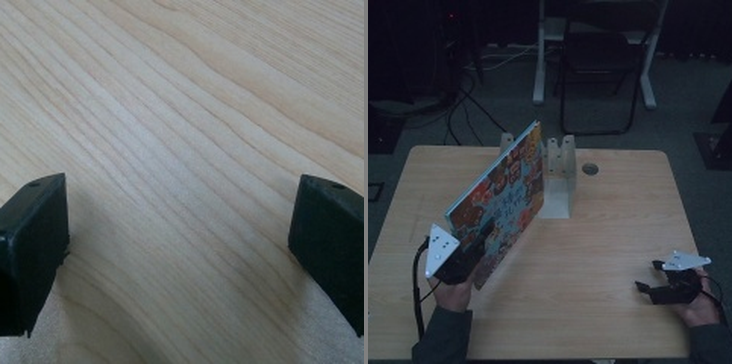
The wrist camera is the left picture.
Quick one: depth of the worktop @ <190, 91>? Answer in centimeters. 13.7 centimeters
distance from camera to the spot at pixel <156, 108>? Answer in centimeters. 13.1 centimeters
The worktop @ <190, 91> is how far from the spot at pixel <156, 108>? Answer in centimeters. 1.6 centimeters
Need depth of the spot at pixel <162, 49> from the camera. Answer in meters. 0.148 meters
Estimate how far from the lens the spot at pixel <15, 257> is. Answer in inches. 2.4 inches
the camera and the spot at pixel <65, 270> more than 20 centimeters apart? No
